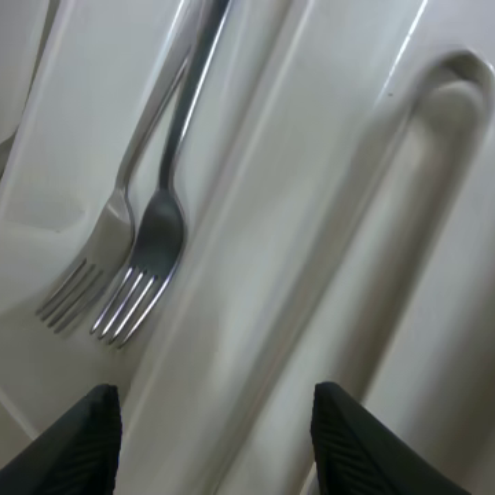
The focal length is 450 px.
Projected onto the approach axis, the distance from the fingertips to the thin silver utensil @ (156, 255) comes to 4.0 inches.
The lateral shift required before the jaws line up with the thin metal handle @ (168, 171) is 0.9 inches left.
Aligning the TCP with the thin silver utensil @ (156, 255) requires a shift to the left.
